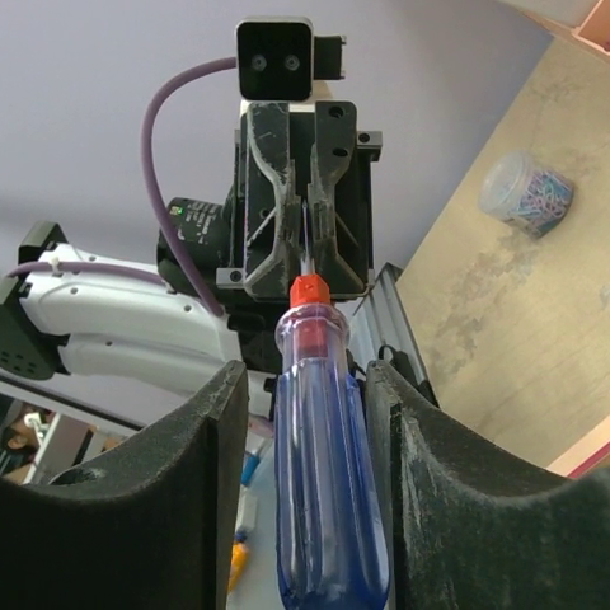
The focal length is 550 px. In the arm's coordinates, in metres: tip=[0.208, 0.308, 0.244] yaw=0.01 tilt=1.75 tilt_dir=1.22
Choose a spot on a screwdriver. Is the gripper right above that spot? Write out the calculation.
Screwdriver: at (331, 530)
Where the gripper would land: right of the image
Offset right in the image: about 0.008 m (measured parallel to the ground, though from here the point appears left of the landing spot)
Offset up in the image: about -0.059 m
Image right, in the arm's axes = (cos(yaw), sin(yaw)) = (cos(0.01), sin(0.01)) = (1.000, 0.010)
Image up, in the arm's axes = (-sin(yaw), cos(yaw)) = (-0.010, 1.000)
Move = offset right * image right + offset up * image up = 0.008 * (1.000, 0.010) + (-0.059) * (-0.010, 1.000) = (0.009, -0.059) m
Target = tip + move = (0.208, 0.308) + (0.009, -0.059) = (0.217, 0.249) m
Length of the move = sqrt(0.009^2 + (-0.059)^2) = 0.060 m
Lined up (within 0.02 m)? 0.060 >= 0.02, so no
